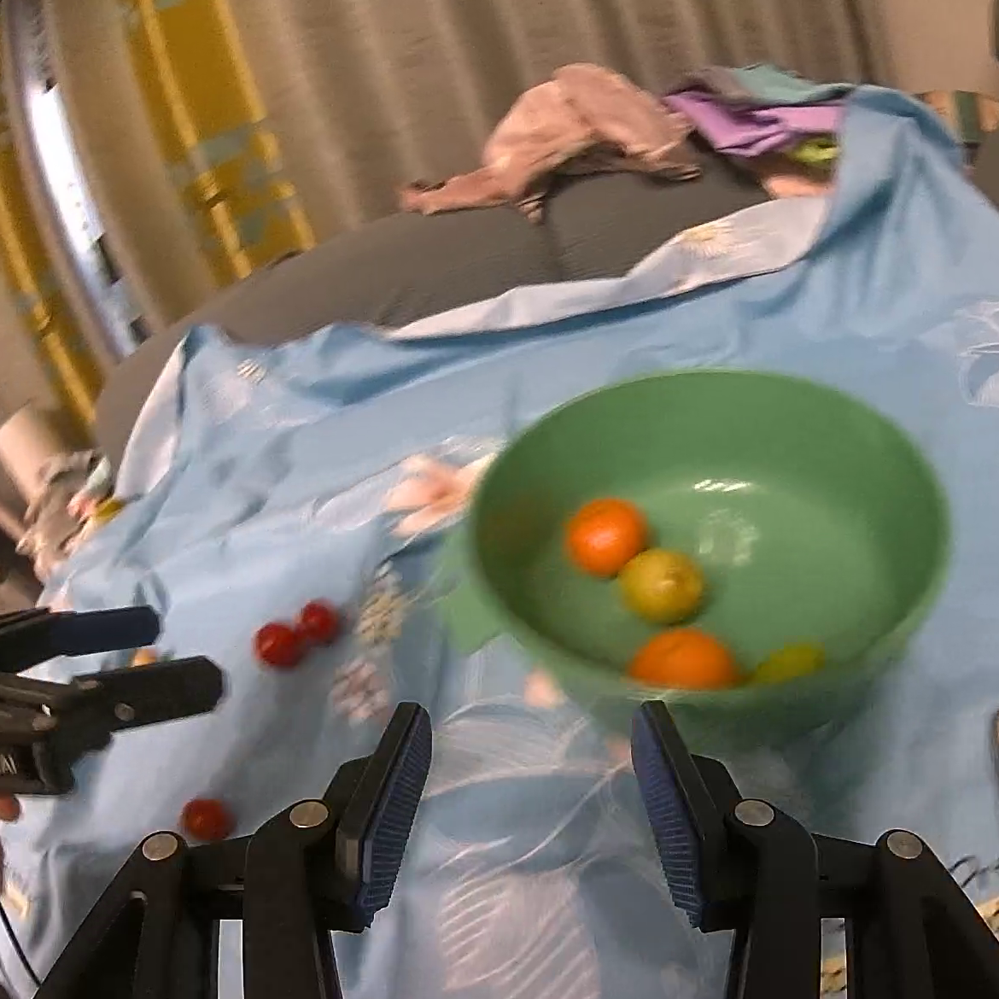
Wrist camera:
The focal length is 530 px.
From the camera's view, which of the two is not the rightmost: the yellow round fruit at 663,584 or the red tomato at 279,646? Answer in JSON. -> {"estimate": "the red tomato"}
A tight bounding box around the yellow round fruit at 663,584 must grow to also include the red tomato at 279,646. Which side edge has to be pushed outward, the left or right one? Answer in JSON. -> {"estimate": "left"}
